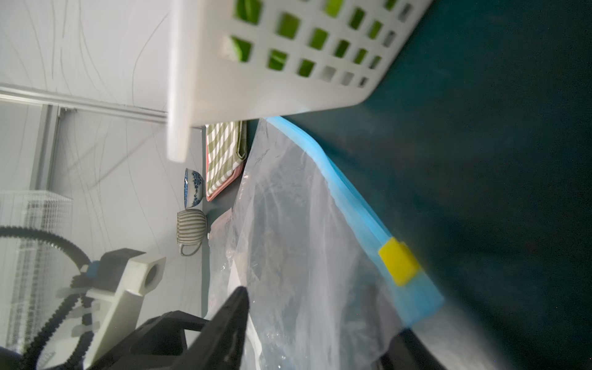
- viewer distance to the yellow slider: 105mm
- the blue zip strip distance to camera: 138mm
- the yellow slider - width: 15mm
